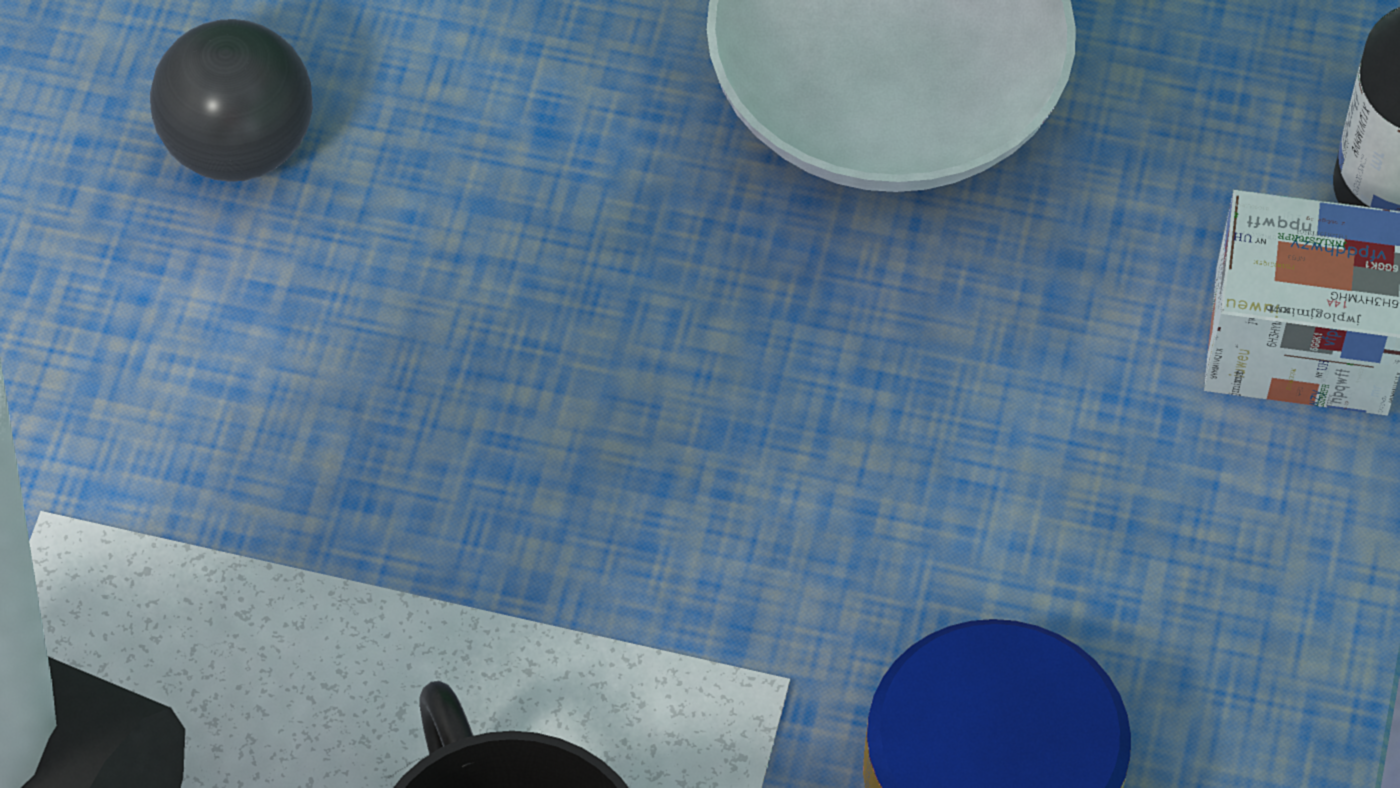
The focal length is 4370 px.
Could you tell me how far apart the box at (1307, 304) and the bowl at (892, 82) really are?
A. 0.09 m B. 0.19 m C. 0.04 m
Answer:
B
What distance is the spot at (769, 102) from the camera at?
A. 1.05 m B. 1.56 m C. 2.31 m
Answer:
B
Find the distance between the spot at (1166, 335) and the camera.
A. 3.05 m B. 1.52 m
Answer:
B
For this image, determine the depth of the box at (1307, 304).
A. 0.72 m B. 1.47 m C. 0.17 m D. 0.36 m
Answer:
B
Depth reading at the bowl at (892, 82)?
A. 0.91 m B. 4.64 m C. 2.70 m D. 1.57 m
Answer:
D
